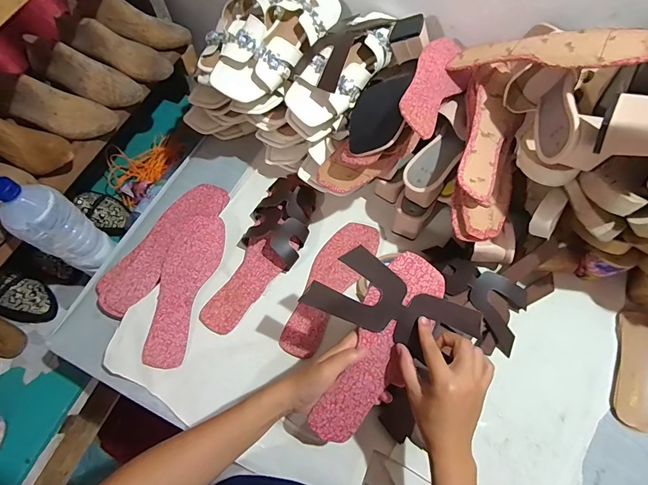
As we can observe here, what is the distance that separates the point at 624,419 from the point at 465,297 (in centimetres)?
26.4

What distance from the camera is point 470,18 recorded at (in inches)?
23.21

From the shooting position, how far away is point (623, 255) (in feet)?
1.718

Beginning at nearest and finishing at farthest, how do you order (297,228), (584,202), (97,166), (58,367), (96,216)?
(584,202) → (297,228) → (58,367) → (96,216) → (97,166)

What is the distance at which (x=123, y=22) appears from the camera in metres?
0.750

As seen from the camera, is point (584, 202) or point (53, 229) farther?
point (53, 229)

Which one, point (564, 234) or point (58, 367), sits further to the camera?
point (58, 367)

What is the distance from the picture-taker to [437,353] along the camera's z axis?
39.3 centimetres

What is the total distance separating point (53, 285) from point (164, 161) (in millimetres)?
348

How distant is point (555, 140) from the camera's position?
17.32 inches

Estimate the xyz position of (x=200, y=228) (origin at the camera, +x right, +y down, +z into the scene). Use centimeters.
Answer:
(-20.5, -2.3, 62.8)

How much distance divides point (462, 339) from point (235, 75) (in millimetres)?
468

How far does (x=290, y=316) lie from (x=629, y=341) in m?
0.505

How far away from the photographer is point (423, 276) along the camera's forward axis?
16.89 inches

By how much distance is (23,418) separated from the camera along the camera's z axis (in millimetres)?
683

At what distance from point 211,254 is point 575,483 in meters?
0.601

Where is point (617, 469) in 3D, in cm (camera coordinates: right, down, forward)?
(38.6, 29.9, 49.9)

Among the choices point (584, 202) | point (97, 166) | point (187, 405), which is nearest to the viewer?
point (584, 202)

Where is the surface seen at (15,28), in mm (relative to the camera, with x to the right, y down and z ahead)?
(-555, -386, 684)

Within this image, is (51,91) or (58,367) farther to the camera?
(58,367)

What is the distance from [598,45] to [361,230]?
38.7 cm

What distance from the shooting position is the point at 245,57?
0.549 metres

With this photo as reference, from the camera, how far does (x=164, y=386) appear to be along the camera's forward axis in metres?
0.550
